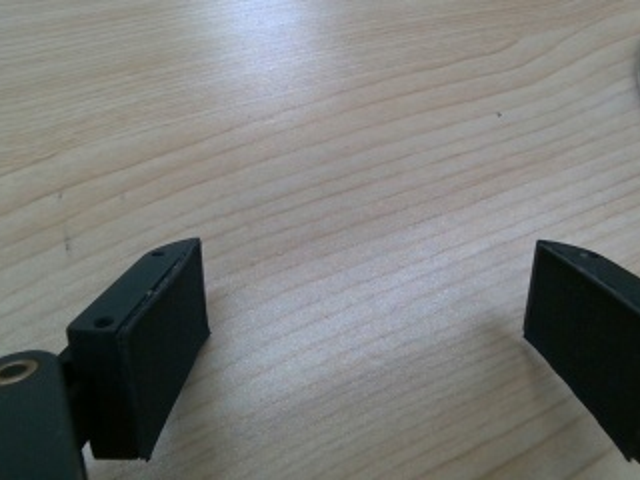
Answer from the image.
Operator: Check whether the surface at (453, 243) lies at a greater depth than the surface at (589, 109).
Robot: No
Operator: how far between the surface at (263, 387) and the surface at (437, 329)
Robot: Roughly 44 millimetres
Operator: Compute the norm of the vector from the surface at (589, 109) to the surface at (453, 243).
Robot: Roughly 77 millimetres
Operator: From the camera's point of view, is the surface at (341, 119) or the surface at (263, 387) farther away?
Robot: The surface at (341, 119)
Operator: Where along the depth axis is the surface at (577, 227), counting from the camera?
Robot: Roughly 122 millimetres
